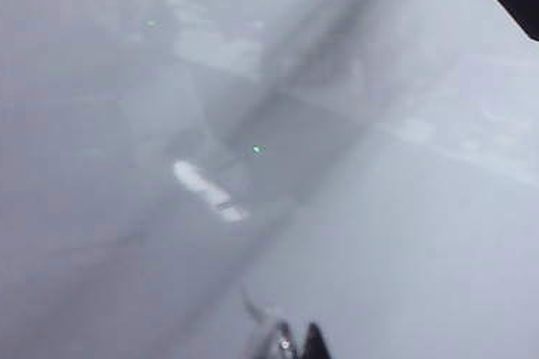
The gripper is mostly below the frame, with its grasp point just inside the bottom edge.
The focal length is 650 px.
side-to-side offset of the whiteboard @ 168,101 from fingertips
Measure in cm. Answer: left: 11.6 centimeters
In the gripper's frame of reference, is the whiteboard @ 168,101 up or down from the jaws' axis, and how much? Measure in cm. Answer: down: 13.1 centimeters
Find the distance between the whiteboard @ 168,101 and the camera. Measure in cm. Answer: 42.1 centimeters
